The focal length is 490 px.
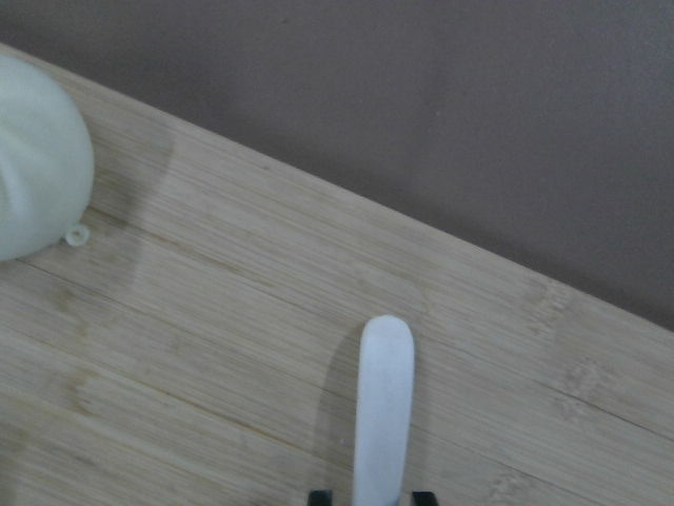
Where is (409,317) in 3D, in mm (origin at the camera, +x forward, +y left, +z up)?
(165, -24, -21)

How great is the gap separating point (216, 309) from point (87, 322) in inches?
1.68

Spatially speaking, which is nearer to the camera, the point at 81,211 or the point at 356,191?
the point at 81,211

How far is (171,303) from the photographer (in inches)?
6.39

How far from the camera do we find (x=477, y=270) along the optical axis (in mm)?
165

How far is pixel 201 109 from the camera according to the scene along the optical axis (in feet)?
0.56

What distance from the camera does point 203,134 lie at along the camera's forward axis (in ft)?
0.52

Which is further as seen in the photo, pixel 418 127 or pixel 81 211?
pixel 418 127

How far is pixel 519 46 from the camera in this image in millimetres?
171

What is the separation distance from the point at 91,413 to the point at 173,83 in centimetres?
11.6

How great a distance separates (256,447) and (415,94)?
13.4cm

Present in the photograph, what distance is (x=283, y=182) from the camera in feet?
0.53

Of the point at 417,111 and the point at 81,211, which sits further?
the point at 417,111

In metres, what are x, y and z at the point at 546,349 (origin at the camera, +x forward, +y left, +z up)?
(0.167, -0.071, -0.032)

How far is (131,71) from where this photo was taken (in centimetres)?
17.0

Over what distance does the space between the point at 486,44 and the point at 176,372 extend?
15.5 cm

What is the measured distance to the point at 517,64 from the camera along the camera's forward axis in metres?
0.17

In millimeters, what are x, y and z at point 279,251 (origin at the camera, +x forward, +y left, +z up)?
(162, 19, 1)

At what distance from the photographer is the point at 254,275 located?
162 millimetres

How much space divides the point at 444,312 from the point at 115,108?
12.7 centimetres

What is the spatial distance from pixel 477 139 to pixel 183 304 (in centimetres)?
11.6
